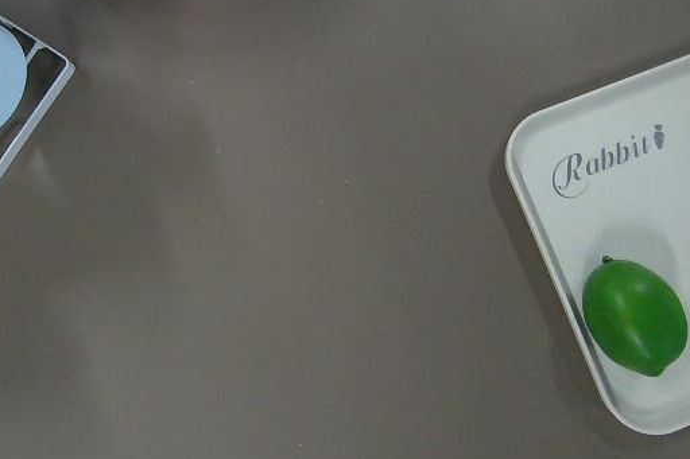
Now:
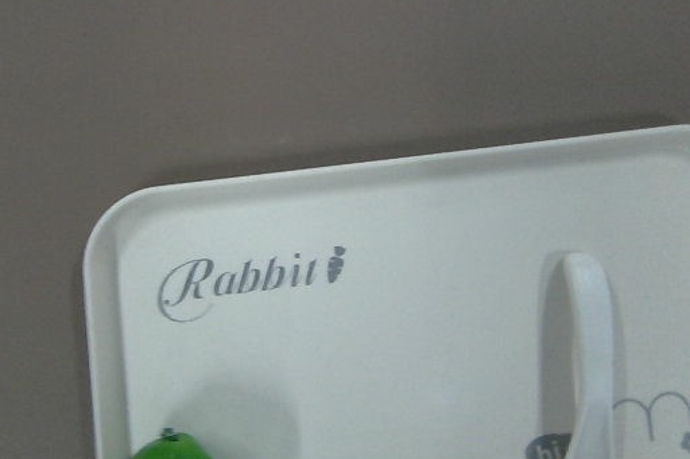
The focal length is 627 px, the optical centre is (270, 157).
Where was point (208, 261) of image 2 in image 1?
[577, 154]
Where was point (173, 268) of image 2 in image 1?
[556, 164]
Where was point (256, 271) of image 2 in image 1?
[610, 153]
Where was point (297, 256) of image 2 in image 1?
[632, 137]
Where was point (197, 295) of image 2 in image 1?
[577, 177]
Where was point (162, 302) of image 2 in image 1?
[556, 187]
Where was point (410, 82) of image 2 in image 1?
[666, 10]
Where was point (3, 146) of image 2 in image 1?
[420, 114]
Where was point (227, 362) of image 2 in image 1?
[611, 216]
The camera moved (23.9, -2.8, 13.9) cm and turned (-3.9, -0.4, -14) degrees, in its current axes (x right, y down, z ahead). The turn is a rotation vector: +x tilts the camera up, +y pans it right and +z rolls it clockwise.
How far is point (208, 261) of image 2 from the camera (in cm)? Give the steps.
Same point in image 1: (577, 154)
Lens distortion: small
Corrected for the turn = (577, 154) rotated by (3.9, 0.4, 14) degrees = (579, 187)
Parallax in x = 579 - 208 = 371 px
Pixels from centre = 579 - 270 = 309 px
Depth = (focal length × move right - pixels from centre × move ahead) / parallax = (627 × 23.9 - 309 × 13.9) / 371 = (14985.3 - 4295.1) / 371 = 10690.2 / 371 = 28.8 cm
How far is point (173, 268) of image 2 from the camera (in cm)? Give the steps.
Same point in image 1: (556, 164)
Lens distortion: small
Corrected for the turn = (556, 164) rotated by (3.9, 0.4, 14) degrees = (556, 191)
Parallax in x = 556 - 173 = 383 px
Pixels from centre = 556 - 270 = 286 px
Depth = (focal length × move right - pixels from centre × move ahead) / parallax = (627 × 23.9 - 286 × 13.9) / 383 = (14985.3 - 3975.4) / 383 = 11009.9 / 383 = 28.7 cm
